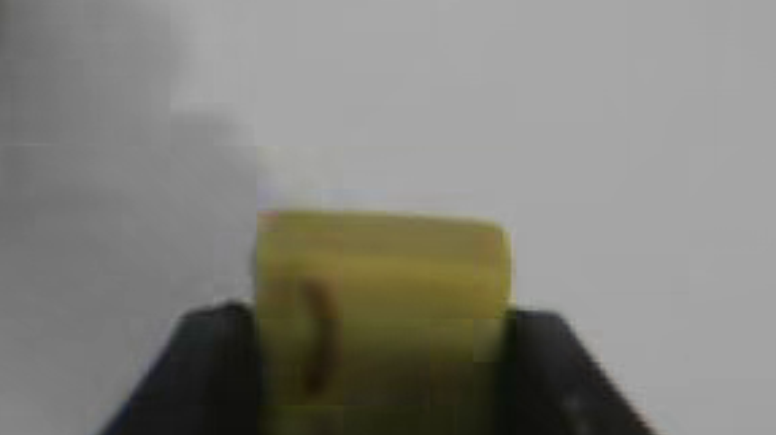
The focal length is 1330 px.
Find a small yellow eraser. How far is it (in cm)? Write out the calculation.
Pixel: (382, 306)
Edges: (265, 411), (491, 425)
Apparent size = sqrt((491 - 265)^2 + (425 - 411)^2) = 226 px
True size: about 1.8 cm
Distance from the camera = focal length * true size / apparent size = 1330 * 1.8 / 226 = 10.6 cm
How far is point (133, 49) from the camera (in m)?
0.279
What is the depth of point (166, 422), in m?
0.095
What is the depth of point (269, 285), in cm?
10.6
